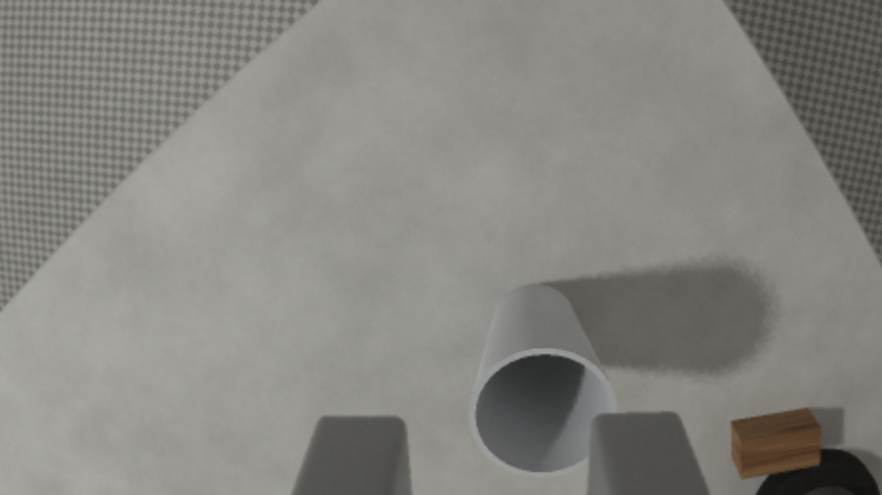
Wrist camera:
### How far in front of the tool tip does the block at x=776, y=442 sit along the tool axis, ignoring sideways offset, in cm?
29.5

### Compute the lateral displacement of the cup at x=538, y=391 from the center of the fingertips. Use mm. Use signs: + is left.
-22

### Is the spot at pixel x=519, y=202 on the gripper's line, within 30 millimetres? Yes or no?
No

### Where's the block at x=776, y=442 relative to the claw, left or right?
right

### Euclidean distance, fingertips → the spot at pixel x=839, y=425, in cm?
43.7

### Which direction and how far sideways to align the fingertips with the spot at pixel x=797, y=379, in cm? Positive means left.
-18.8

